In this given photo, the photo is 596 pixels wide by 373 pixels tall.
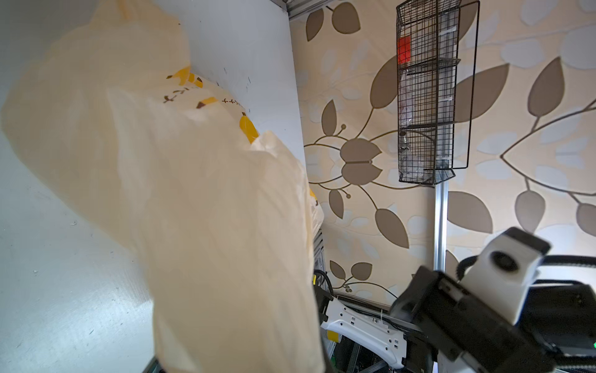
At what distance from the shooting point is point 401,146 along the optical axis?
1.704 feet

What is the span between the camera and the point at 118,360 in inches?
11.16

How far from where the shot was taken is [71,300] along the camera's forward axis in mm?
245

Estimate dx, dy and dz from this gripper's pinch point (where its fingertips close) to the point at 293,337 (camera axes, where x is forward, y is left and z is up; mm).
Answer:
(69, 3, -63)

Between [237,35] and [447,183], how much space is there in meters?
0.638

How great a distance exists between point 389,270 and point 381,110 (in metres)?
0.527

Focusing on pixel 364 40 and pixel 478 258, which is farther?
pixel 364 40

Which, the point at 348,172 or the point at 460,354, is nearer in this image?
the point at 460,354

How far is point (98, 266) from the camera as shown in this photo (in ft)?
0.871

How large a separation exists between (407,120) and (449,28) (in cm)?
20.7

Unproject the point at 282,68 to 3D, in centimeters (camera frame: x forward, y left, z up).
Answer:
(60.4, 4.2, 31.6)

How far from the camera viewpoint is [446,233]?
0.623 meters

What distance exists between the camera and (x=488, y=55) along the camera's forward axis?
481 mm

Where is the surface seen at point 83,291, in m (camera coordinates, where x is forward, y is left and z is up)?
(0.253, 0.261, -0.121)

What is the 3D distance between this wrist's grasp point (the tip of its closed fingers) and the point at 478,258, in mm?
228

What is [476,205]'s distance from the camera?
0.568m

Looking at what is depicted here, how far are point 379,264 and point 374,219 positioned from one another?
16.7cm

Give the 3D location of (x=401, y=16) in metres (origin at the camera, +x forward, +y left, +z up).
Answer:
(0.483, -0.243, 0.368)

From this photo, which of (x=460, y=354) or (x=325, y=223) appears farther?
(x=325, y=223)

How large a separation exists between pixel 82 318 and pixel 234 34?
514 mm

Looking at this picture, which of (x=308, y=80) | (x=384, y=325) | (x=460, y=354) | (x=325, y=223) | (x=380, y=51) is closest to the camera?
(x=460, y=354)

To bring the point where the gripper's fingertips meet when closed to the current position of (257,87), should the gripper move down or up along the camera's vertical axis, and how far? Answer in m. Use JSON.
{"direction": "up", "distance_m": 0.277}

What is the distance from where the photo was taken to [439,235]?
0.619 meters

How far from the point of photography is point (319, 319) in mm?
505

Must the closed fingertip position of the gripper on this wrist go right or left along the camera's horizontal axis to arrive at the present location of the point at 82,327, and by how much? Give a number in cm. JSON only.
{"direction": "left", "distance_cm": 26.2}

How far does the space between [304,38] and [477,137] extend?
0.574 m

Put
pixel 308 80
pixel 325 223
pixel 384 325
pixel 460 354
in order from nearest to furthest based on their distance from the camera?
pixel 460 354 → pixel 384 325 → pixel 308 80 → pixel 325 223
